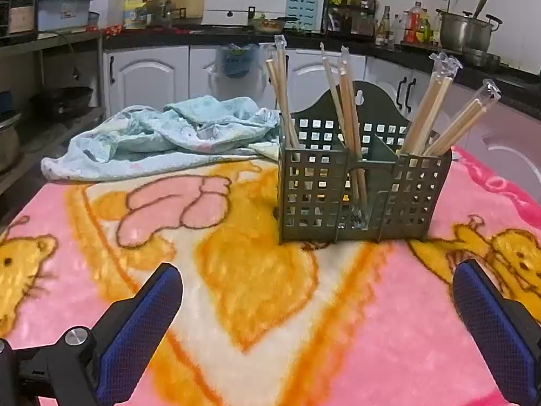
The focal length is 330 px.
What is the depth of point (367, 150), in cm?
38.8
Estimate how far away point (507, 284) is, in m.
0.302
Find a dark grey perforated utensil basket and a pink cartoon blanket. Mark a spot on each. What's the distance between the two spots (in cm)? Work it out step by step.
Dark grey perforated utensil basket: pixel (317, 208), depth ≈ 33.6 cm
Pink cartoon blanket: pixel (308, 374), depth ≈ 20.4 cm
Gap in the image plane ≈ 10.6 cm
Depth gap = 33.6 − 20.4 = 13.2 cm
Distance = √(gap in the image plane² + depth gap²) = √(10.6² + 13.2²) = 16.9 cm
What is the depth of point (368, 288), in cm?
29.1
